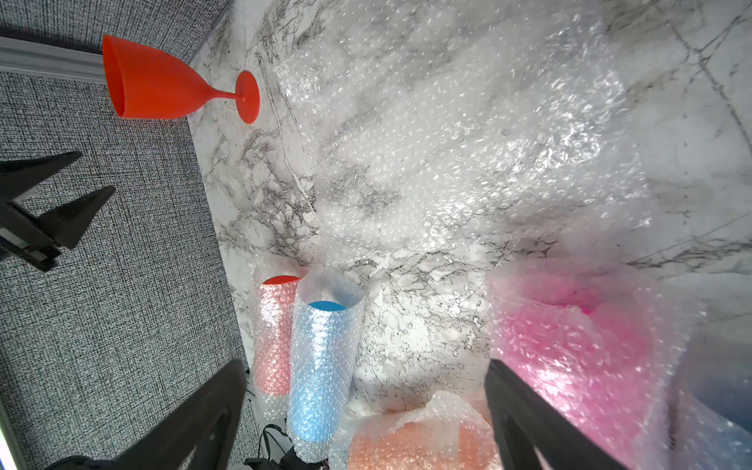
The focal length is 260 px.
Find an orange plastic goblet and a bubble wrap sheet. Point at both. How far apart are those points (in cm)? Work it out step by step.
Orange plastic goblet: at (158, 89), depth ≈ 31.8 cm
Bubble wrap sheet: at (458, 103), depth ≈ 23.4 cm
Gap across the image ≈ 33.8 cm
Depth gap = 31.8 - 23.4 = 8.4 cm
Total distance = √(gap across the image² + depth gap²) = √(33.8² + 8.4²) = 34.8 cm
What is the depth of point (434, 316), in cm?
29.6
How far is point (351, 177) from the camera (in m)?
0.333
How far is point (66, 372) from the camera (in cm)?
50.7
